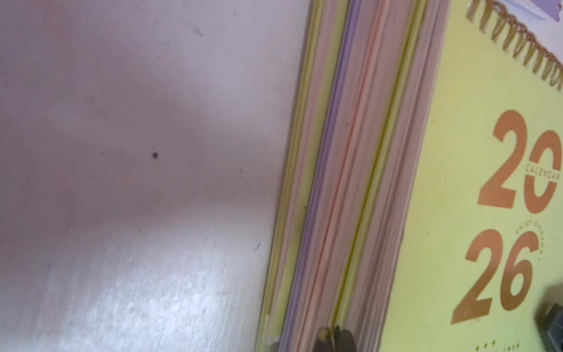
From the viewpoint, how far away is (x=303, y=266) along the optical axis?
0.404 feet

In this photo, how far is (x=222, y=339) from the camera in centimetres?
13.4

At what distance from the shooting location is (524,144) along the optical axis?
0.365 feet

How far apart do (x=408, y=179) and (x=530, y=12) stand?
0.682ft

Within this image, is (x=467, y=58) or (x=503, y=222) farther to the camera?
(x=503, y=222)

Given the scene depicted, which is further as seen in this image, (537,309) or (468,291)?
(537,309)

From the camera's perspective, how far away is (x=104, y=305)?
109 millimetres

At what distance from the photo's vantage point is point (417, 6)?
0.088m

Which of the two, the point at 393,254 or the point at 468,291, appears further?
the point at 468,291

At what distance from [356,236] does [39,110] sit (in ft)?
0.300

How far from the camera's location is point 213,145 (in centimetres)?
11.4

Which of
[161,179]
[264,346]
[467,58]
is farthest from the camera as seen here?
[264,346]

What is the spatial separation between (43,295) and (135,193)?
0.035 metres

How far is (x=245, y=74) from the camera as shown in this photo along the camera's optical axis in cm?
11.3

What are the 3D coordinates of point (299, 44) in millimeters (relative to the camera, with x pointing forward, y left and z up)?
(120, -8, 47)

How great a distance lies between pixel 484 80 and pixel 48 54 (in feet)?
0.404

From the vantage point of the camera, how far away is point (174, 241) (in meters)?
0.115

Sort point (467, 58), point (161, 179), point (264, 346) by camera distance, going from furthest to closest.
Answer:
point (264, 346) > point (161, 179) > point (467, 58)

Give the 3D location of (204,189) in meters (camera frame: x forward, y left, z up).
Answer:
(0.116, 0.026, -0.004)

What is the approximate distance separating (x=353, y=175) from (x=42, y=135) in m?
0.086

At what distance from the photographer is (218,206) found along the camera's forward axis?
12.0 centimetres

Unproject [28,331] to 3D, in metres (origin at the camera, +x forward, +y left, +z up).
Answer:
(0.101, 0.069, -0.040)
